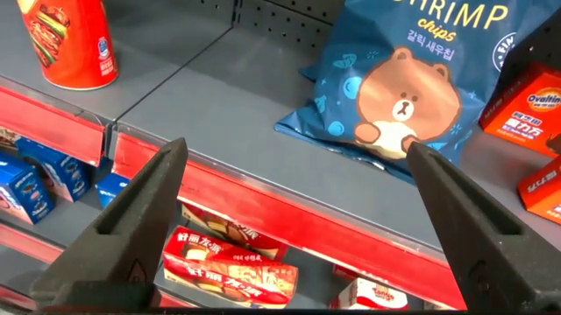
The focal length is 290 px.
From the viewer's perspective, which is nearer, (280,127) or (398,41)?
(398,41)

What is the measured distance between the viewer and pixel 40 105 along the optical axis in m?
0.26

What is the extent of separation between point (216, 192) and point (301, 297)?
444mm

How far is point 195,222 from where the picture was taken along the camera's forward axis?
0.65m

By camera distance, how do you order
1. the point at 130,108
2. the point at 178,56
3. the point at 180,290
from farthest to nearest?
the point at 180,290
the point at 178,56
the point at 130,108

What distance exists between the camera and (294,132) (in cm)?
30.6

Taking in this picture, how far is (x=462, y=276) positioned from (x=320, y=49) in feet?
1.36

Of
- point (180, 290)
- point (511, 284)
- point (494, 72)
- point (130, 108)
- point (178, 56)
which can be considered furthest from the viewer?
point (180, 290)

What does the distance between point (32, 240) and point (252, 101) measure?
20.39 inches

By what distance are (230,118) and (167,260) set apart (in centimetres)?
33.7

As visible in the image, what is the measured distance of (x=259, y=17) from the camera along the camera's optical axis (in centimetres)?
44.0

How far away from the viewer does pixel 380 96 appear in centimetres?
25.6

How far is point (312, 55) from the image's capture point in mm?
447

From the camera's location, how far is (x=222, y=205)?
26.5cm

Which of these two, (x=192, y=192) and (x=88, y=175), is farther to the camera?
(x=88, y=175)

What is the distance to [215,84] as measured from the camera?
0.34 m

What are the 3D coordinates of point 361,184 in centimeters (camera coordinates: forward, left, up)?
(28.2, -8.1, -2.7)

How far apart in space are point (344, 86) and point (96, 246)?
240mm

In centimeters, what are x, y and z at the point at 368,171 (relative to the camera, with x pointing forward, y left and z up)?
(29.8, -9.3, -1.6)

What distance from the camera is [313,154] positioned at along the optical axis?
11.62 inches

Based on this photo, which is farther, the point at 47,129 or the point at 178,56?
the point at 178,56

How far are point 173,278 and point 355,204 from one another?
0.44 m

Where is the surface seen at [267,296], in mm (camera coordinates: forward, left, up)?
(507, 21, -248)
